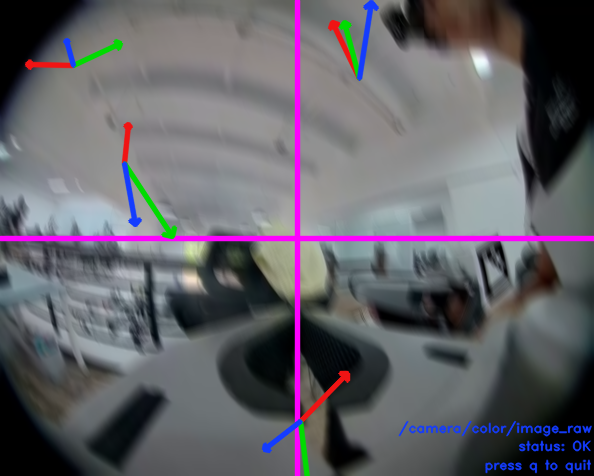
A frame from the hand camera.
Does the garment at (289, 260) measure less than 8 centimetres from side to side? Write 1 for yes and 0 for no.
0
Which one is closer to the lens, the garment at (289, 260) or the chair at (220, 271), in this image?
The garment.
